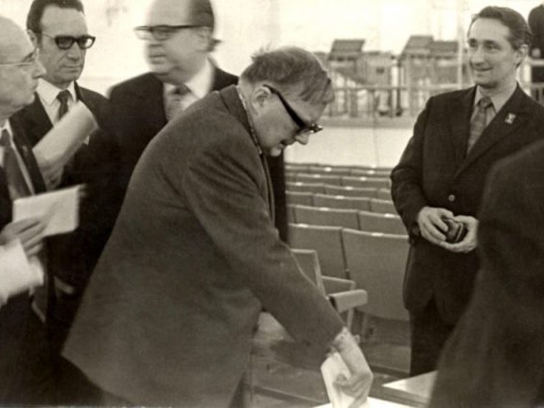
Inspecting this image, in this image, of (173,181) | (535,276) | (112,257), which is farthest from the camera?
(112,257)

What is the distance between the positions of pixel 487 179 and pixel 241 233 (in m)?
0.66

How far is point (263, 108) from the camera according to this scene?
6.40ft

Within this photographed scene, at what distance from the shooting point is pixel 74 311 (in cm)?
242

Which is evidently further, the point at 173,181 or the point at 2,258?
the point at 2,258

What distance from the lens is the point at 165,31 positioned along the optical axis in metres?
2.33

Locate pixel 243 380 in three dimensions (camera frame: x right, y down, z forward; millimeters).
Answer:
(-75, 467, 2513)

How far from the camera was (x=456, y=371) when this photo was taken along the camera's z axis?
143 centimetres

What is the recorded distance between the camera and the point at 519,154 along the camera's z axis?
190 cm

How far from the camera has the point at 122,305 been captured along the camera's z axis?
221 centimetres

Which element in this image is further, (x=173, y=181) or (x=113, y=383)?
(x=113, y=383)

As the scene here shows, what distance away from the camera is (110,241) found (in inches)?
90.5

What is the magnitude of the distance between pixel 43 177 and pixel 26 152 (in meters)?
0.07

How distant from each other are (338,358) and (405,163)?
0.63 meters

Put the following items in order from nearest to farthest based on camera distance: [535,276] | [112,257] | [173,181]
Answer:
[535,276] < [173,181] < [112,257]

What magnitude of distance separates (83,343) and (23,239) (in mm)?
302

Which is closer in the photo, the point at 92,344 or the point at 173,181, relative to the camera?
the point at 173,181

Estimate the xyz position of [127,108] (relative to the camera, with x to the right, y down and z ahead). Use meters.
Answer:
(-0.37, -0.24, 2.38)

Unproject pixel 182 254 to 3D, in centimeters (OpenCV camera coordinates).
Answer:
(-20, 11, 209)

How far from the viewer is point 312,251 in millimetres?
2882

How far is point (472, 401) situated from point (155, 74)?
1.29 metres

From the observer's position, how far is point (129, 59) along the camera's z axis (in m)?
2.39

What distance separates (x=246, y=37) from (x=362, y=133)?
407 millimetres
